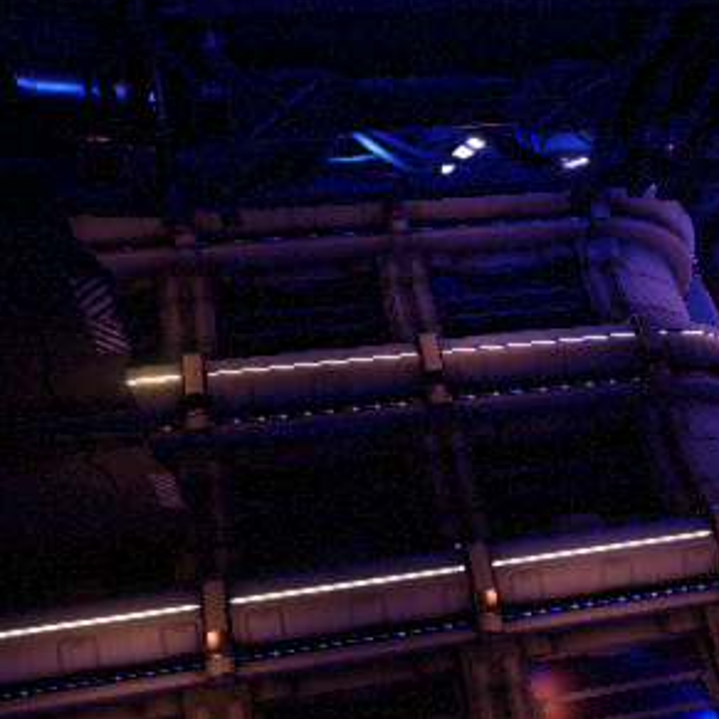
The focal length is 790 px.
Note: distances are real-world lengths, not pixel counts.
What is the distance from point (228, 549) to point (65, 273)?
27.7 ft

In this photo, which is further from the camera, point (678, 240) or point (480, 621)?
point (678, 240)

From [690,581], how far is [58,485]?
11.6 metres

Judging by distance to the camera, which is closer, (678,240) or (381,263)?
(381,263)

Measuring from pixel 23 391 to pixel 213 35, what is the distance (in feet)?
15.8

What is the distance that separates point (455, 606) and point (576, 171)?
847 centimetres

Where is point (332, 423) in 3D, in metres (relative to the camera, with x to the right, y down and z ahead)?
(-0.52, 1.38, 16.14)

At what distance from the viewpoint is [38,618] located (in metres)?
13.3

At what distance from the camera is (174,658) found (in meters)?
13.4

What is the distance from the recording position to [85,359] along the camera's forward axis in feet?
29.2

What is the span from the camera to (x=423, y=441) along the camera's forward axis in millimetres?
16362

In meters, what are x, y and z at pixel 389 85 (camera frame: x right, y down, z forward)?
(0.29, -2.44, 7.42)

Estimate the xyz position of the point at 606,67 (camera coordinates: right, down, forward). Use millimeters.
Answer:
(2302, -2654, 7510)

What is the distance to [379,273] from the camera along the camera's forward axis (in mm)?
18764

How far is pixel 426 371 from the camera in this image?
16362 millimetres

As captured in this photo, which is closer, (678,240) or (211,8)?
(211,8)

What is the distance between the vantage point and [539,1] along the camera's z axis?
22.3 ft

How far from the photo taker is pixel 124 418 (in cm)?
1573

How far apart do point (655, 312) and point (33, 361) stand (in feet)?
49.3

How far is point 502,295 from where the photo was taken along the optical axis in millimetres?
19214

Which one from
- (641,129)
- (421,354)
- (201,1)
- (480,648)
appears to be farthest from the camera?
(421,354)

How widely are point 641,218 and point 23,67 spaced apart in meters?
16.4

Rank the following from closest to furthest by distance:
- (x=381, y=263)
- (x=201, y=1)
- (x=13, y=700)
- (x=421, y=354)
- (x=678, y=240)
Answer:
(x=201, y=1), (x=13, y=700), (x=421, y=354), (x=381, y=263), (x=678, y=240)
